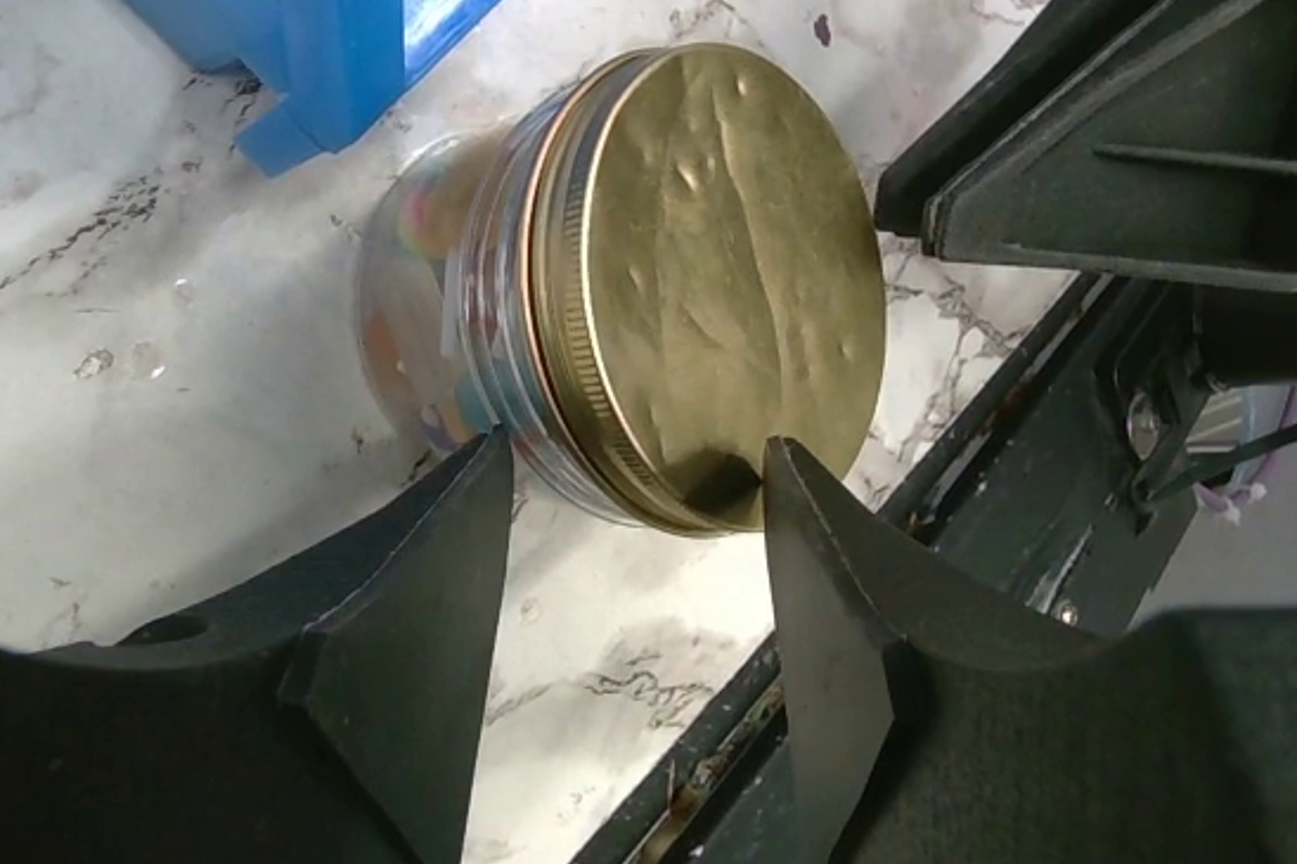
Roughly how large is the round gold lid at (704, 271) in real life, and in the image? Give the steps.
True size: about 7.7 cm
Endpoints: (684, 48), (728, 529)
Size in the image = sqrt((728 - 684)^2 + (529 - 48)^2) = 483 px
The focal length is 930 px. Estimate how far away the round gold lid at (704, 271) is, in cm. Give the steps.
Depth = focal length * true size / size in the image = 930 * 7.7 / 483 = 14.8 cm
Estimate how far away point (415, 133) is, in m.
0.193
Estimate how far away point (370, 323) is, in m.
0.180
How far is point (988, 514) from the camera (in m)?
0.338
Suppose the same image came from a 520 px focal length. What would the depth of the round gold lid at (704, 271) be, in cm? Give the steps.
Depth = focal length * true size / size in the image = 520 * 7.7 / 483 = 8.3 cm
